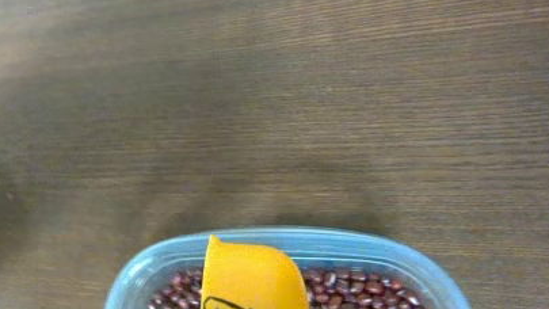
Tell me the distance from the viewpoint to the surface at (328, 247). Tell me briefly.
194 millimetres or so.

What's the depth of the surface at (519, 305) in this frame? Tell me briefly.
244 millimetres or so.

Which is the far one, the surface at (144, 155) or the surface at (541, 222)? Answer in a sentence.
I'd go with the surface at (144, 155).

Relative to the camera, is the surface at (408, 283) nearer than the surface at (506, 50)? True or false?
true

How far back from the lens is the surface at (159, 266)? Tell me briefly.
About 207 millimetres.

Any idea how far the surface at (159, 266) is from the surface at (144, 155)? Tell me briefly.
Around 116 millimetres.

